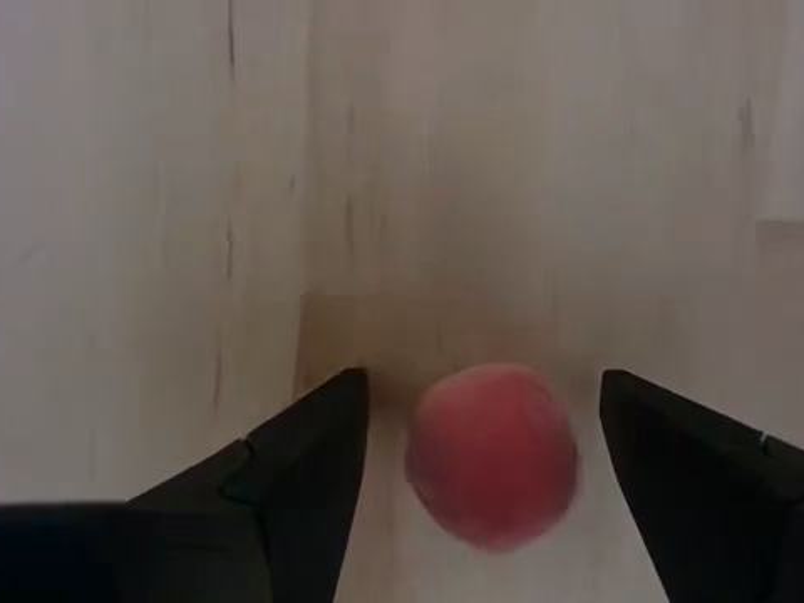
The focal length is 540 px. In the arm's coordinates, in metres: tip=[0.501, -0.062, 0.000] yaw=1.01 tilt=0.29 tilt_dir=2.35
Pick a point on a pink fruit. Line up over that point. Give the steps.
Pink fruit: at (494, 453)
Where the gripper would land: (488, 401)
Gap right in the image ≈ -0.002 m
Gap up in the image ≈ -0.004 m
Image right, in the arm's axes = (cos(yaw), sin(yaw)) = (cos(1.01), sin(1.01)) = (0.532, 0.847)
Image up, in the arm's axes = (-sin(yaw), cos(yaw)) = (-0.847, 0.532)
Move = gap right * image right + gap up * image up = -0.002 * (0.532, 0.847) + (-0.004) * (-0.847, 0.532) = (0.002, -0.004) m
Target = tip + move = (0.501, -0.062) + (0.002, -0.004) = (0.503, -0.066) m
Length of the move = sqrt(0.002^2 + (-0.004)^2) = 0.004 m
Already lined up (within 0.02 m)? 0.004 < 0.02, so yes
